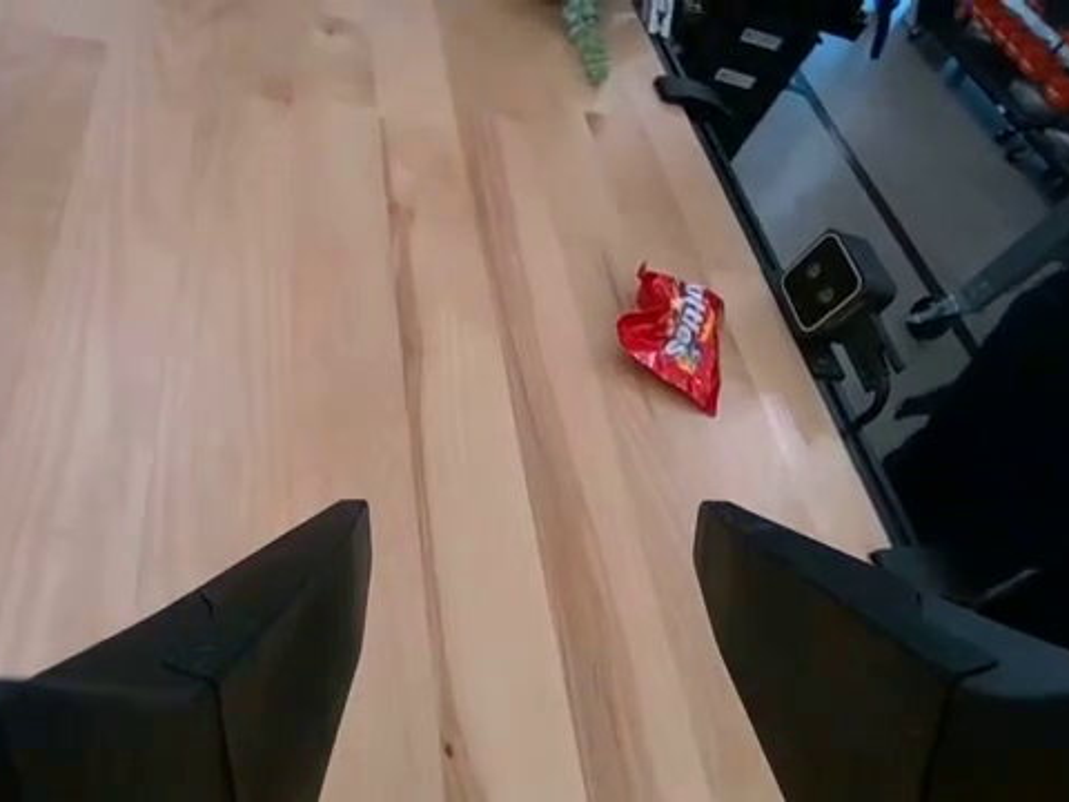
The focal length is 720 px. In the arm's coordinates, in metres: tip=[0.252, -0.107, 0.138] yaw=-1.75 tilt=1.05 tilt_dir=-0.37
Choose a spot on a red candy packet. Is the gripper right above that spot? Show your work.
Red candy packet: pixel (669, 326)
Going straight down, the gripper lands at: (363, 755)
Offset right in the picture ≈ 0.128 m
Offset up in the picture ≈ 0.201 m
Picture right, in the arm's axes = (cos(yaw), sin(yaw)) = (cos(-1.75), sin(-1.75)) = (-0.178, -0.984)
Picture up, in the arm's axes = (-sin(yaw), cos(yaw)) = (0.984, -0.178)
Move = offset right * picture right + offset up * picture up = 0.128 * (-0.178, -0.984) + 0.201 * (0.984, -0.178) = (0.175, -0.162) m
Goal = tip + move = (0.252, -0.107) + (0.175, -0.162) = (0.427, -0.269) m
Length of the move = sqrt(0.175^2 + (-0.162)^2) = 0.238 m
Lined up (within 0.02 m)? 0.238 >= 0.02, so no
